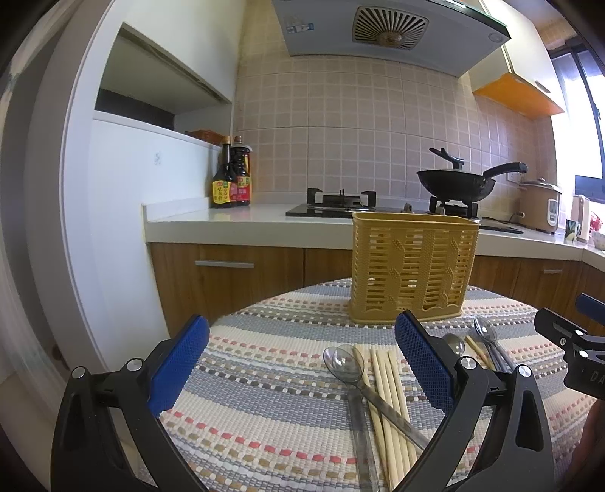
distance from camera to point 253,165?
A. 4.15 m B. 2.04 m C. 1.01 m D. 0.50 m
C

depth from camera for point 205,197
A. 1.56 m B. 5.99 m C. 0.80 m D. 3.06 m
C

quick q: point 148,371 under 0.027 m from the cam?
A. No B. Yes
A

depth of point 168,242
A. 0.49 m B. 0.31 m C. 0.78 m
A

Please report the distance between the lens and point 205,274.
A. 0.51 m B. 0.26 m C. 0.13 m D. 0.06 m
A

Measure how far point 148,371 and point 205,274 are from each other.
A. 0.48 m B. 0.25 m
A

